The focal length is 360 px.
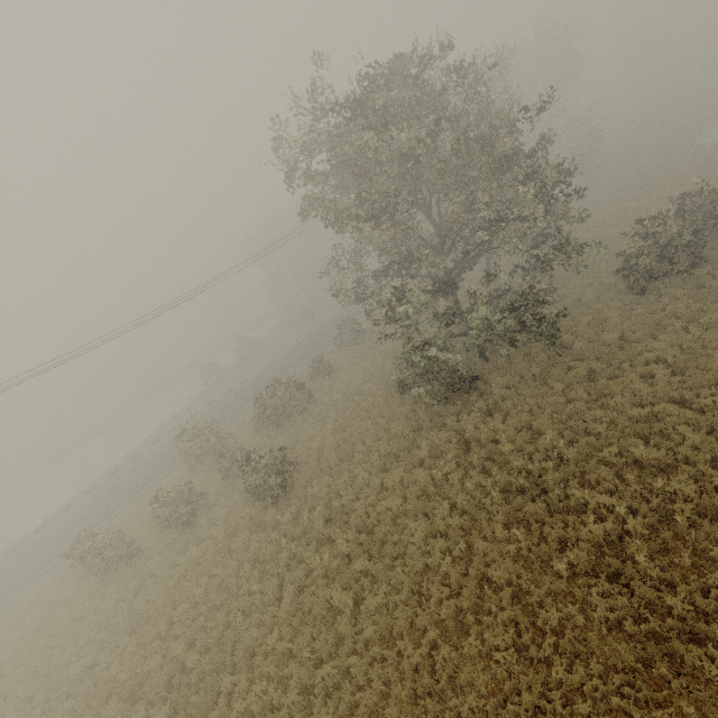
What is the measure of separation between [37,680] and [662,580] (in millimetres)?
24248

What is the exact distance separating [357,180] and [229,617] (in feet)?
58.9

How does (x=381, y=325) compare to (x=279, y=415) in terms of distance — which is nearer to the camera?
(x=279, y=415)

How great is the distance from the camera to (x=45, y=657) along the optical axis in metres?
16.4

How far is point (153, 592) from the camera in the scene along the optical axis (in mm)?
16609

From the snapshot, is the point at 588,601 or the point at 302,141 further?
the point at 302,141

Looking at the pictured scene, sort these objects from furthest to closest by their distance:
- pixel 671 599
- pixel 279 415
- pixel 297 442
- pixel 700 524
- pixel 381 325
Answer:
pixel 381 325 → pixel 279 415 → pixel 297 442 → pixel 700 524 → pixel 671 599

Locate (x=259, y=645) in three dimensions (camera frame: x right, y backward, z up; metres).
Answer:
(-3.32, -11.99, -9.58)

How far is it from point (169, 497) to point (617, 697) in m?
19.9

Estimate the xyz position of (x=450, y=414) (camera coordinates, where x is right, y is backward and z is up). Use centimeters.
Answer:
(443, -1738, -269)

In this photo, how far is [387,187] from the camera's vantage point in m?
14.1

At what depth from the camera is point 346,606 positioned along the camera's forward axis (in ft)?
38.5

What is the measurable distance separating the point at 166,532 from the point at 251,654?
11556mm

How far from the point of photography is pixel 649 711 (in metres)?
7.01

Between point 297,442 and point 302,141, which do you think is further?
point 297,442

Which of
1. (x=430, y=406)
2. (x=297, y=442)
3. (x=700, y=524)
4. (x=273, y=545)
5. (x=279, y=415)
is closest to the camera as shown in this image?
(x=700, y=524)

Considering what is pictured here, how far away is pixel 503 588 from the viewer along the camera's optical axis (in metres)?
10.1
